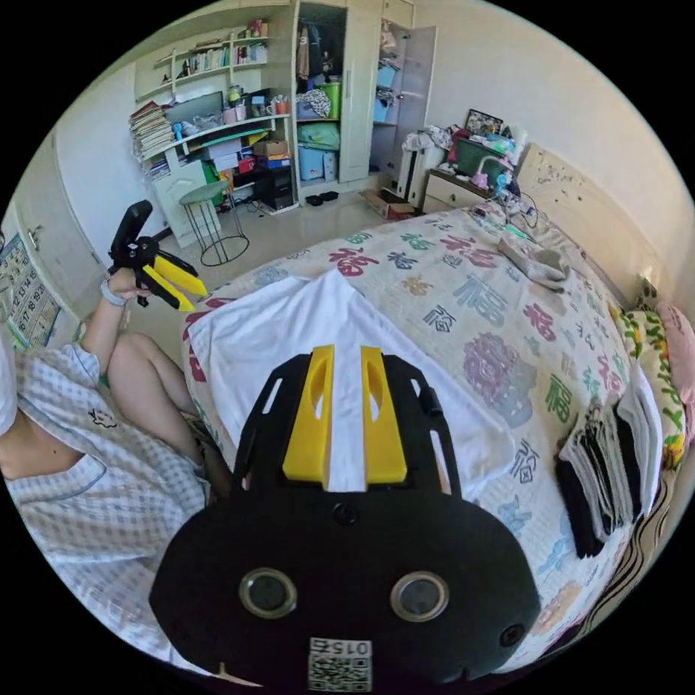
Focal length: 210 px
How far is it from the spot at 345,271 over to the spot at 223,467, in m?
0.604m.

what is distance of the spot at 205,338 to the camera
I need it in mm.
294mm.

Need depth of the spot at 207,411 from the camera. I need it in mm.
270mm.

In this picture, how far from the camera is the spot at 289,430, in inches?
2.8in.

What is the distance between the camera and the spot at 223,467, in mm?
471mm.

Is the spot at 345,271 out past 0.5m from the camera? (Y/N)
N.

